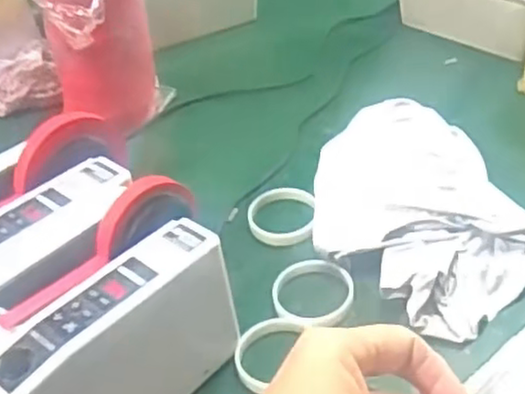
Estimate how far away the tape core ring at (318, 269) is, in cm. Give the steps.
Opposite edges: (271, 293), (355, 293)
Actual span ≈ 8.8 cm
Span in pixels = 355 - 271 = 84 px
Focal length ≈ 690 px
Depth = focal length · actual span / span in pixels = 690 · 8.8 / 84 = 72.3 cm
